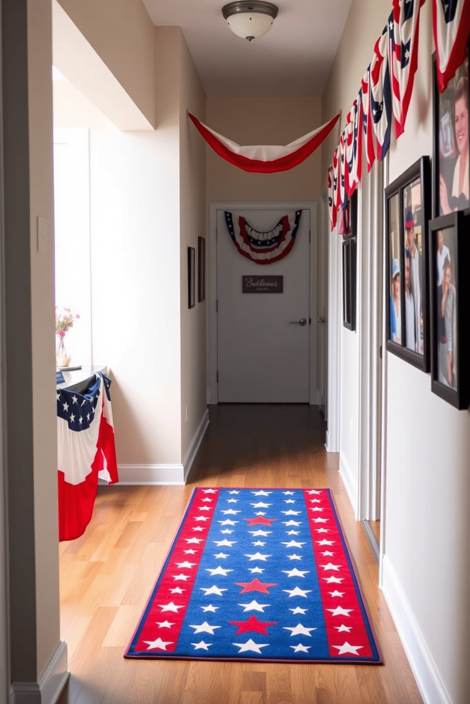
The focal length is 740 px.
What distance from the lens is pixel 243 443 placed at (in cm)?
598

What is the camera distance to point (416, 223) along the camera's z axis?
2.40 m

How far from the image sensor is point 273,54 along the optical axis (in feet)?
18.3

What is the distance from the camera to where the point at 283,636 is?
109 inches

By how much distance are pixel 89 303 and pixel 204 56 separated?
217cm

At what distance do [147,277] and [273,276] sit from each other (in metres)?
2.91

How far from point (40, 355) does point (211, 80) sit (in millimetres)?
4740

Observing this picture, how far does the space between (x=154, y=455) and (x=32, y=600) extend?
268 cm

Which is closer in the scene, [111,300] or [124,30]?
[124,30]

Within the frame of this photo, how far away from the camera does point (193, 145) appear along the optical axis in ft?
18.6

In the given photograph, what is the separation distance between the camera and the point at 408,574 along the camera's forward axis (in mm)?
2697

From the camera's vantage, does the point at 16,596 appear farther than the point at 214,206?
No

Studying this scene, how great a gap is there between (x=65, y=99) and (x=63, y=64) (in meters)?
1.60

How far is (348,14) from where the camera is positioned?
4.59 metres

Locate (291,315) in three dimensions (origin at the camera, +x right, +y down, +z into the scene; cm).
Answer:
(57, -37, 755)

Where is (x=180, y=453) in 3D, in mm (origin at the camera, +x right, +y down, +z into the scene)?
(-359, 669, 4898)

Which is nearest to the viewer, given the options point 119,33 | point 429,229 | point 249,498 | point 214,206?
point 429,229

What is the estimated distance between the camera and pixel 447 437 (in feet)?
6.79

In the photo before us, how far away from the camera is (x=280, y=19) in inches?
187

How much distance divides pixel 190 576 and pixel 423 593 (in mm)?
1255

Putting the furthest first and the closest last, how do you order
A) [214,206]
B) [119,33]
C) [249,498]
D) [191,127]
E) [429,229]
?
[214,206] > [191,127] > [249,498] > [119,33] > [429,229]

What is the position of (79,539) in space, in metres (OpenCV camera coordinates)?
(-0.81, 0.98, 3.88)
